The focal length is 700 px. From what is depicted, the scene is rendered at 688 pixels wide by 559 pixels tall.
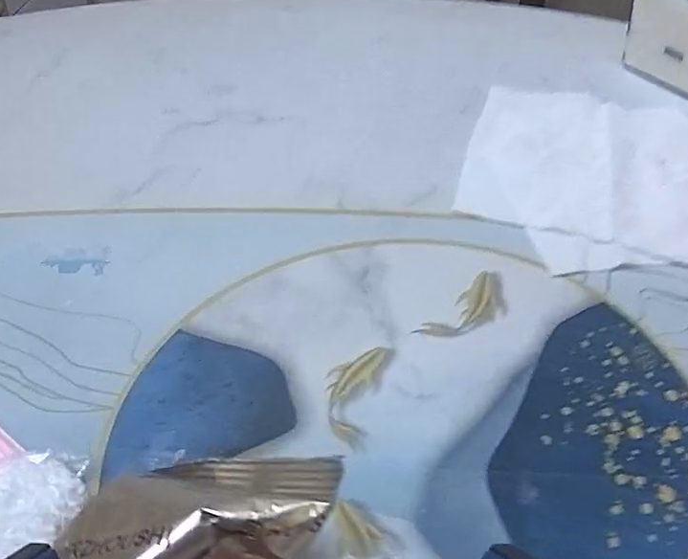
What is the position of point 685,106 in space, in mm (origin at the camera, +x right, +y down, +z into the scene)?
(242, -128, 456)

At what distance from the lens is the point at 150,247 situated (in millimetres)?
343

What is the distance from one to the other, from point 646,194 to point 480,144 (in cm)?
9.9

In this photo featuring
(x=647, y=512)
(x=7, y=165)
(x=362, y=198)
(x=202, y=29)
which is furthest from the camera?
(x=202, y=29)

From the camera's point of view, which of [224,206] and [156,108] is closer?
[224,206]

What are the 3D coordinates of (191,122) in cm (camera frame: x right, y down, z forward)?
(-9.2, -9.9, 42.9)

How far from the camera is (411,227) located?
351mm

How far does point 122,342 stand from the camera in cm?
29.8

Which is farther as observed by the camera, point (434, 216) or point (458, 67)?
point (458, 67)

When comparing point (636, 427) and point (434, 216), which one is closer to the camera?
point (636, 427)

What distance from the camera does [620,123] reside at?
1.386 ft

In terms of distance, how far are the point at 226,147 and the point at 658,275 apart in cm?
24.5

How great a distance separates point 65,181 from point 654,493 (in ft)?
1.122

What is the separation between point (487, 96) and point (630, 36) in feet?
0.450

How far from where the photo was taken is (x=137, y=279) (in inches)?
12.84

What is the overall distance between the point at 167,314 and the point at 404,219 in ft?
0.412

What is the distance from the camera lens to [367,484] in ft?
0.813

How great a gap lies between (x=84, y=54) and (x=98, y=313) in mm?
298

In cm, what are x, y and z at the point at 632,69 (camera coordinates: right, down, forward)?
(21.6, -16.2, 48.9)

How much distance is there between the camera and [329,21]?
0.537 meters

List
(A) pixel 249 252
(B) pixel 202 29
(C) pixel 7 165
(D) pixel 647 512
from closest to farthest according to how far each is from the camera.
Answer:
(D) pixel 647 512 < (A) pixel 249 252 < (C) pixel 7 165 < (B) pixel 202 29

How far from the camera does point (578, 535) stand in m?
0.232

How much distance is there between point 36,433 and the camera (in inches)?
10.32
